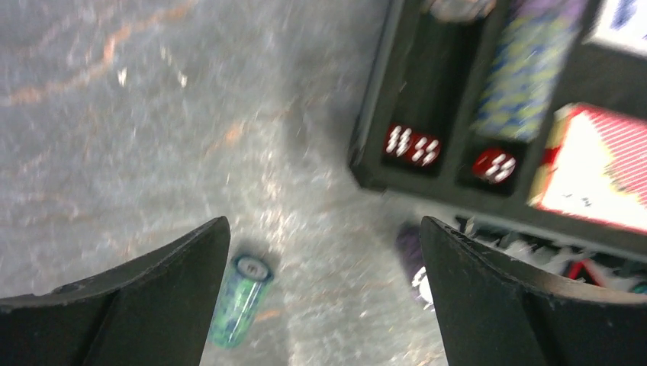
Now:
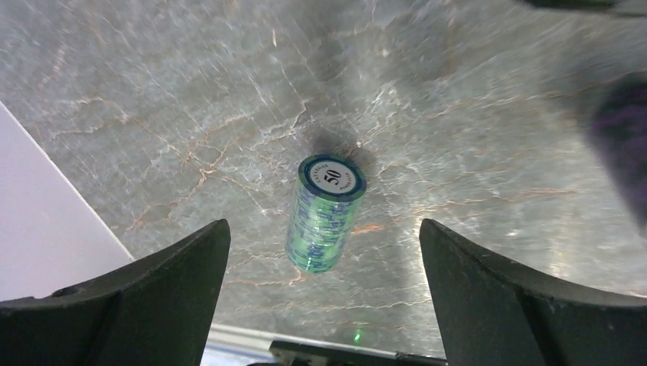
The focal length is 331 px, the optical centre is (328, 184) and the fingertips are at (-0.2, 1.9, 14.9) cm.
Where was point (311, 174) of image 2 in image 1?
[239, 265]
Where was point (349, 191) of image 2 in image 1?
[263, 278]
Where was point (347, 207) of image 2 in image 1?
[262, 287]
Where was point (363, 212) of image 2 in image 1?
[266, 300]
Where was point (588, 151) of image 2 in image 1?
[395, 258]
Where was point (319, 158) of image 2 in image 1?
[244, 255]
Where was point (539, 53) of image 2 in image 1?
[369, 207]
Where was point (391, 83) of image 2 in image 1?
[295, 213]
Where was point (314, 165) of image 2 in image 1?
[241, 259]
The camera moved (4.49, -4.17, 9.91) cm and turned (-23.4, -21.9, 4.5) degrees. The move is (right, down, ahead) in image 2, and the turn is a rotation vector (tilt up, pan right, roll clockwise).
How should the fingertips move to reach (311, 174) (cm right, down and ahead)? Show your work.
Match in image 1: (239, 265)
Lens distortion: small
With the camera's turn undone = (239, 265) rotated by (23.4, 21.9, -4.5) degrees = (371, 127)
Disparity in x = 371 - 311 = 60 px
Pixels from centre = 371 - 328 = 43 px
Depth = (focal length × move right - pixels from centre × move ahead) / disparity = (331 × 4.49 - 43 × 9.91) / 60 = (1486.19 - 426.13) / 60 = 1060.06 / 60 = 17.7 cm
Right of the camera = (x - centre x) × depth / focal length = (311 - 328) × 17.7 / 331 = -0.9 cm
Down from the camera = (y - centre y) × depth / focal length = (174 - 184) × 17.7 / 331 = -0.5 cm
From the fingertips = (right, down, depth) - fingertips = (-0.9, -0.5, 17.7) - (-0.2, 1.9, 14.9) = (-0.7, -2.4, 2.8) cm
Between the fingers? no
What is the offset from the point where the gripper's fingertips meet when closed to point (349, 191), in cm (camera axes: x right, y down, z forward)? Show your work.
Match in image 1: (263, 278)
Lens distortion: small
With the camera's turn undone = (263, 278) rotated by (23.4, 21.9, -4.5) degrees = (395, 138)
Disparity in y = 138 - 191 = -53 px
Pixels from centre = 138 - 184 = -46 px
Depth = (focal length × move down - pixels from centre × move ahead) / disparity = (331 × (-4.17) - (-46) × 9.91) / (-53) = (-1380.27 - (-455.86)) / (-53) = -924.41 / (-53) = 17.4 cm
Right of the camera = (x - centre x) × depth / focal length = (349 - 328) × 17.4 / 331 = 1.1 cm
Down from the camera = (y - centre y) × depth / focal length = (191 - 184) × 17.4 / 331 = 0.4 cm
From the fingertips = (right, down, depth) - fingertips = (1.1, 0.4, 17.4) - (-0.2, 1.9, 14.9) = (1.3, -1.5, 2.5) cm
Between the fingers? no
